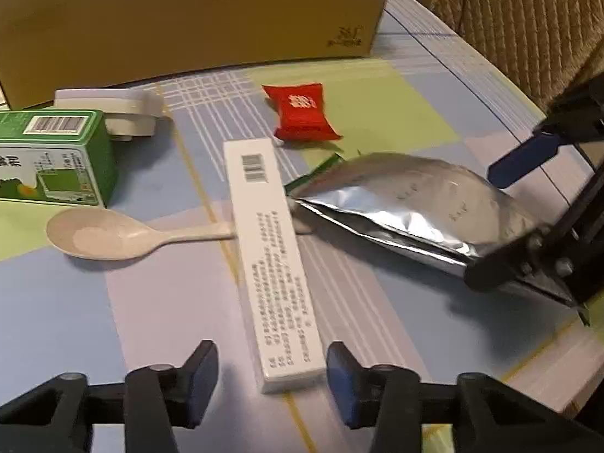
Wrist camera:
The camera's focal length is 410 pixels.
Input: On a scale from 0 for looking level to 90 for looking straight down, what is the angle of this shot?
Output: Approximately 53 degrees.
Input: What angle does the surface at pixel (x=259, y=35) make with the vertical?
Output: Approximately 2 degrees.
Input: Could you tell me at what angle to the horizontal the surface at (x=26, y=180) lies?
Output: Approximately 90 degrees.
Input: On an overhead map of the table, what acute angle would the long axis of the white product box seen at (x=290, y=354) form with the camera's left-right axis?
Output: Approximately 76 degrees.
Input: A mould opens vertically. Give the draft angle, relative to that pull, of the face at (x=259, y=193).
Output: Approximately 82 degrees.
